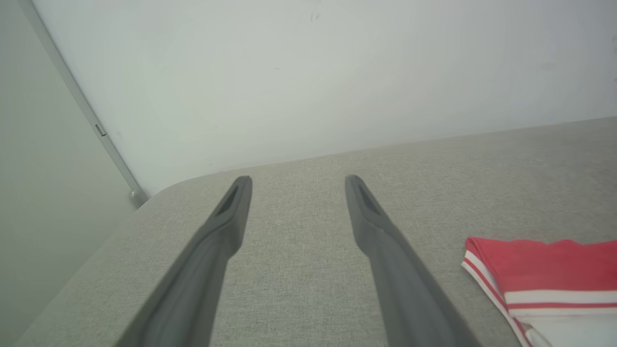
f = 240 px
distance from the surface at 256,125 to the surface at 155,33? Answer: Estimated: 32.8 cm.
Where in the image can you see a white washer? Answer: I can't spot any white washer.
Point to the garment. Answer: 544,260
